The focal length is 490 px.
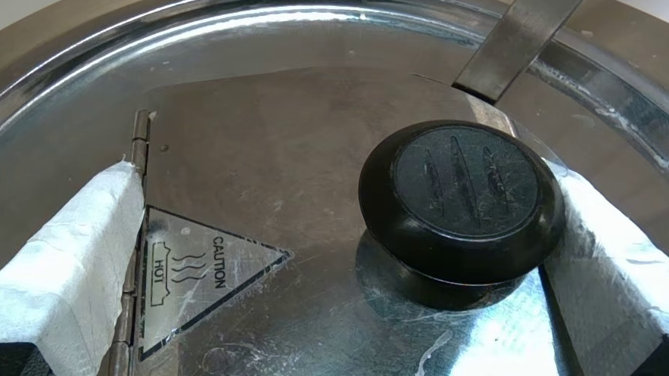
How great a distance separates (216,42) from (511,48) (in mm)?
98

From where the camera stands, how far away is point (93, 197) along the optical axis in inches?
4.16

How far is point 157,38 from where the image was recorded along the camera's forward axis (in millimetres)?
174

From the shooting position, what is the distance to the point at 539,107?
0.167m

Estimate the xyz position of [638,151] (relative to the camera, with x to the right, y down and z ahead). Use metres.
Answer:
(0.090, -0.011, 0.155)

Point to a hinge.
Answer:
[129, 282]

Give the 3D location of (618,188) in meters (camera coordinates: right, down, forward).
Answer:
(0.080, 0.000, 0.147)

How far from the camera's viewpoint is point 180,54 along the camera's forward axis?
17.1 centimetres

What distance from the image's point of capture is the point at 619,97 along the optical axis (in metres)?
0.163

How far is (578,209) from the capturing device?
0.361ft

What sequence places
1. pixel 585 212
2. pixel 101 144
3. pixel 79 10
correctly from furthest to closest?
pixel 79 10
pixel 101 144
pixel 585 212

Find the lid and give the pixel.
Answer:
(287, 365)

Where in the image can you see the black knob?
(462,202)

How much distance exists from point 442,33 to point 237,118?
0.273ft

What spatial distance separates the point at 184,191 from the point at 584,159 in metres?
0.118

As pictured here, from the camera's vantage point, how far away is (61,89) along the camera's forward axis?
0.152 metres

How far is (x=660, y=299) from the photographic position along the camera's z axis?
0.088 m

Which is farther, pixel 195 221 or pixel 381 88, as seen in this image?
pixel 381 88

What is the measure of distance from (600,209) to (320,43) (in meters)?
0.107

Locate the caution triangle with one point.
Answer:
(197,275)

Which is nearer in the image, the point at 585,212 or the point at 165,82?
the point at 585,212
